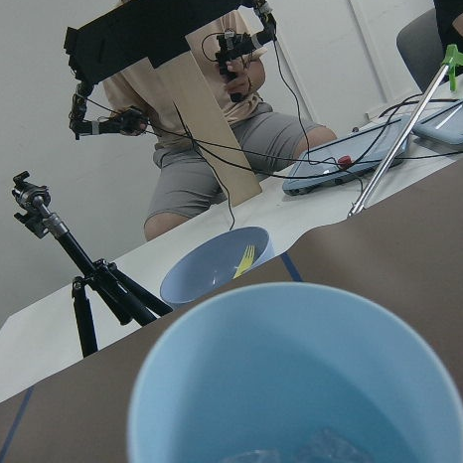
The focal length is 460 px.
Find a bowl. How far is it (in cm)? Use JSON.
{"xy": [210, 264], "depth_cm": 80.9}
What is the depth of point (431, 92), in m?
1.05
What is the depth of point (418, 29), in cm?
162.2
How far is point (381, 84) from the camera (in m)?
2.52
